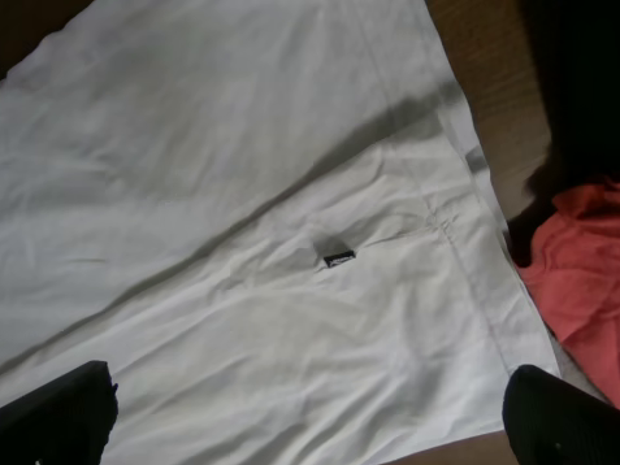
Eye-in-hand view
What's the depth to point (302, 179)? (Unit: mm) Just the number.
228
What's the depth to point (92, 252)? (Unit: mm) Just the number.
251
What's the depth to point (134, 26)? (Unit: mm) Just the number.
211
